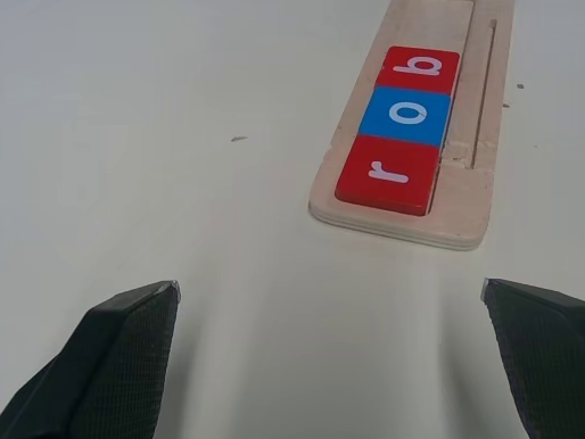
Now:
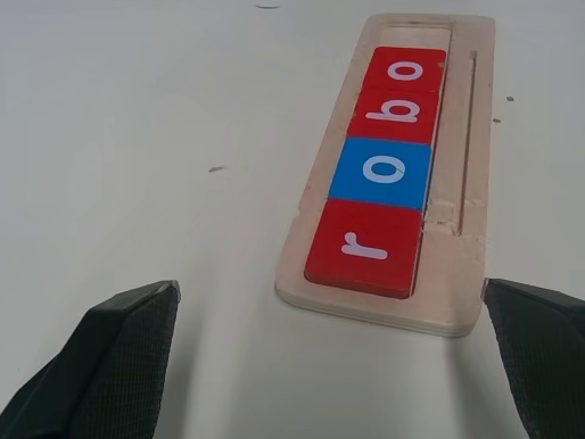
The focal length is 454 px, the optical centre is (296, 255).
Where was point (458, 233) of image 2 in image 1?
[470, 167]
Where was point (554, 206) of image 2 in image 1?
[557, 152]
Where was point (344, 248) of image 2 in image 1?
[370, 173]
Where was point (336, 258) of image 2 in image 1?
[363, 181]
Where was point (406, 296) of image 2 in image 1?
[423, 214]
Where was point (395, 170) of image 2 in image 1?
[418, 113]
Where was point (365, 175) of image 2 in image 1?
[391, 117]
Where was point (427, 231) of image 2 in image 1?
[443, 165]
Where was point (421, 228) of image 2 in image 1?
[438, 162]
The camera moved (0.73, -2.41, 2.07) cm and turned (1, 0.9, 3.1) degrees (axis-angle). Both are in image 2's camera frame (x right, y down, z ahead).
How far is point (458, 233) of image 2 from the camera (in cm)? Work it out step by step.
In image 1: (470, 167)
Lens distortion: small
Corrected for the turn = (470, 167) rotated by (-1, -0.9, -3.1) degrees = (457, 167)
Disparity in y = 167 - 233 = -66 px
Pixels from centre = 167 - 255 = -88 px
Depth = (focal length * move down - pixels from centre * move ahead) / disparity = (454 * (-2.41) - (-88) * 2.07) / (-66) = (-1094.14 - (-182.16)) / (-66) = -911.98 / (-66) = 13.8 cm
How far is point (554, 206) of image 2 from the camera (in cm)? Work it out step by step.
In image 1: (557, 152)
Lens distortion: small
Corrected for the turn = (557, 152) rotated by (-1, -0.9, -3.1) degrees = (541, 148)
Disparity in y = 148 - 206 = -58 px
Pixels from centre = 148 - 255 = -107 px
Depth = (focal length * move down - pixels from centre * move ahead) / disparity = (454 * (-2.41) - (-107) * 2.07) / (-58) = (-1094.14 - (-221.49)) / (-58) = -872.65 / (-58) = 15.0 cm
